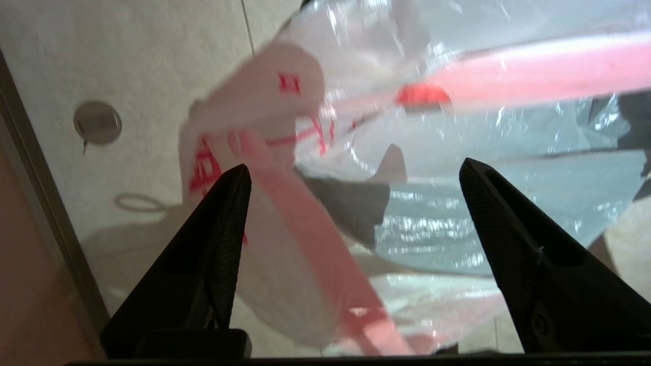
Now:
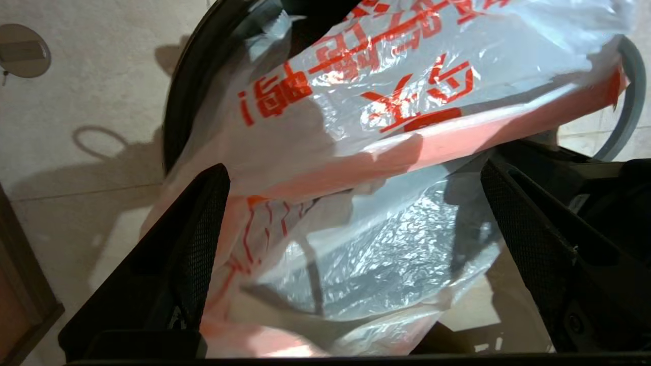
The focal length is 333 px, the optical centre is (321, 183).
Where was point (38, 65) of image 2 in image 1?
[111, 133]
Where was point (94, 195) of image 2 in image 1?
[158, 248]
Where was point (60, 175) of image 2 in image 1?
[129, 231]
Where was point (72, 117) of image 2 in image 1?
[139, 176]
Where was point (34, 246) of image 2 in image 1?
[106, 301]
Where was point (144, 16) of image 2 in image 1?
[199, 79]
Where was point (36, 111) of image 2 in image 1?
[109, 173]
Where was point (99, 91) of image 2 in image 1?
[162, 150]
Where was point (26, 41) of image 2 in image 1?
[102, 114]
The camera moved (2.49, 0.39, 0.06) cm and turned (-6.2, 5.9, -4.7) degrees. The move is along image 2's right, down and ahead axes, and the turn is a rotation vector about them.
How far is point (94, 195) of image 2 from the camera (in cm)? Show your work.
Same point in image 1: (158, 248)
Lens distortion: small
Corrected for the turn = (158, 248) rotated by (6.2, -5.9, 4.7) degrees = (112, 198)
Parallax in x = 112 - 94 = 18 px
Pixels from centre = 112 - 321 = -209 px
Depth = (focal length * move right - pixels from centre * move ahead) / parallax = (333 * 2.49 - (-209) * 0.06) / 18 = (829.17 - (-12.54)) / 18 = 841.71 / 18 = 46.8 cm
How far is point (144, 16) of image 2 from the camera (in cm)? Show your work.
Same point in image 1: (199, 79)
Lens distortion: small
Corrected for the turn = (199, 79) rotated by (6.2, -5.9, 4.7) degrees = (163, 20)
Parallax in x = 163 - 144 = 19 px
Pixels from centre = 163 - 321 = -158 px
Depth = (focal length * move right - pixels from centre * move ahead) / parallax = (333 * 2.49 - (-158) * 0.06) / 19 = (829.17 - (-9.48)) / 19 = 838.65 / 19 = 44.1 cm
